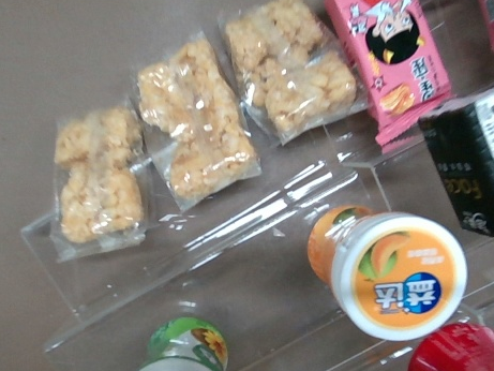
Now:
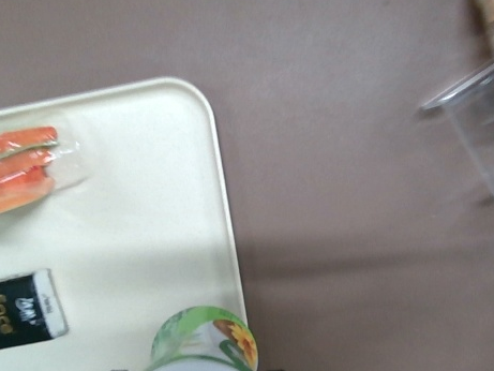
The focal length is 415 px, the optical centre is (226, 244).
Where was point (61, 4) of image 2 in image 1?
out of view
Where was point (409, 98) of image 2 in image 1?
[24, 216]
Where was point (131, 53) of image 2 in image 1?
out of view
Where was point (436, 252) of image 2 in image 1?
[55, 346]
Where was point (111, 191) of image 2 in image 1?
out of view
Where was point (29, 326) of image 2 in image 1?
out of view
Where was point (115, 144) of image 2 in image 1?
out of view
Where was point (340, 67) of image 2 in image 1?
out of view
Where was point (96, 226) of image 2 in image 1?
out of view
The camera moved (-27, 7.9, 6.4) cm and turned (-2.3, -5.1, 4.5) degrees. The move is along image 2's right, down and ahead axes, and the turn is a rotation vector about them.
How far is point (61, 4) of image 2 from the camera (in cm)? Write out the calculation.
In image 1: out of view, so can't triangulate
Depth by eye ≈ 30.1 cm
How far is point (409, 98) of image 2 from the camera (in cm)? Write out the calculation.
In image 1: (24, 216)
Lens distortion: small
Corrected for the turn = (24, 216) rotated by (2.3, 5.1, -4.5) degrees = (65, 215)
Shift in x = 65 - 409 = -344 px
Pixels from centre = 65 - 226 = -161 px
Depth = (focal length · move right - pixels from centre · move ahead) / shift = (415 · (-27) - (-161) · 6.4) / (-344) = (-11205 - (-1030.4)) / (-344) = -10174.6 / (-344) = 29.6 cm
